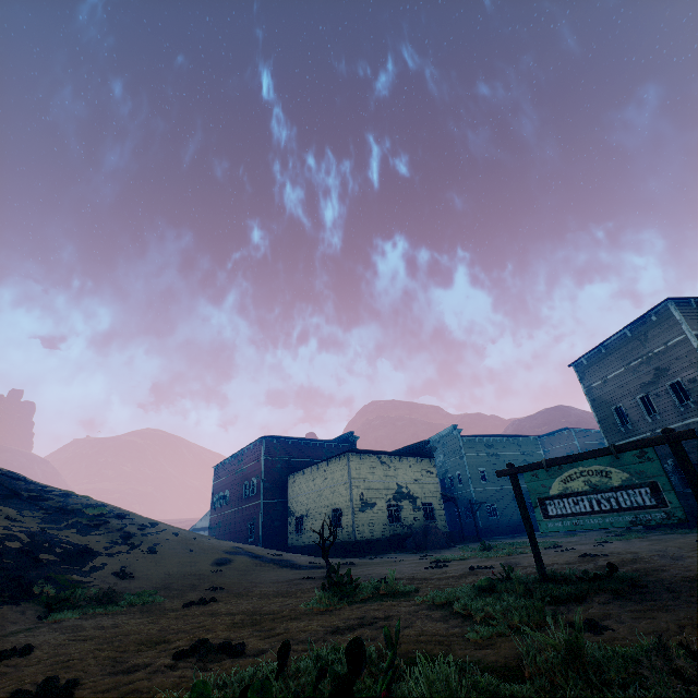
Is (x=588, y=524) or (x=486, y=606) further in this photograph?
(x=588, y=524)

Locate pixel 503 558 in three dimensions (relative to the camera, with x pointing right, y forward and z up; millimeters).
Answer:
(5555, 12562, -7557)

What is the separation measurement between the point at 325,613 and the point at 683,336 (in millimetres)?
22474

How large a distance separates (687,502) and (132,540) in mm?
28145

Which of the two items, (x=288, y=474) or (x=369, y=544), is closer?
(x=369, y=544)

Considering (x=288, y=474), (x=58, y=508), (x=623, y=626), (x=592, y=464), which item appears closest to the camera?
(x=623, y=626)

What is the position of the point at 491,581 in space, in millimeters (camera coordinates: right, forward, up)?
(2702, 6625, -4420)

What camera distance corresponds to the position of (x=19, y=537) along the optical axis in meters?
12.2

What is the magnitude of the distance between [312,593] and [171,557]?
9939mm

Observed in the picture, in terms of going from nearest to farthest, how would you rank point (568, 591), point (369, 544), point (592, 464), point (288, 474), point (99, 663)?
point (99, 663) < point (568, 591) < point (592, 464) < point (369, 544) < point (288, 474)

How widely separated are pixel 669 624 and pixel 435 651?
2.50m

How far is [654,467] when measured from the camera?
5.75 m

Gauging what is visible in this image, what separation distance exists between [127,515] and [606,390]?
100 feet

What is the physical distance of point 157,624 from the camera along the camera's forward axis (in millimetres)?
6730

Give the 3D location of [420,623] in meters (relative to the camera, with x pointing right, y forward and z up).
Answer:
(0.99, 4.84, -3.80)

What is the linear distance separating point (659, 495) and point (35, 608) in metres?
14.5

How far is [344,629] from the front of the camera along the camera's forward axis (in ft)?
16.5

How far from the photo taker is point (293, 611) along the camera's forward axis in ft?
21.7

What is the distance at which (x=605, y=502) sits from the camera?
6176mm

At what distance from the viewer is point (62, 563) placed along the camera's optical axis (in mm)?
12141

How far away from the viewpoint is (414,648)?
390 centimetres

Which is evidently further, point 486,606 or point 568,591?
point 568,591

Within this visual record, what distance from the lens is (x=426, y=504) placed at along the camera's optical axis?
29953 millimetres
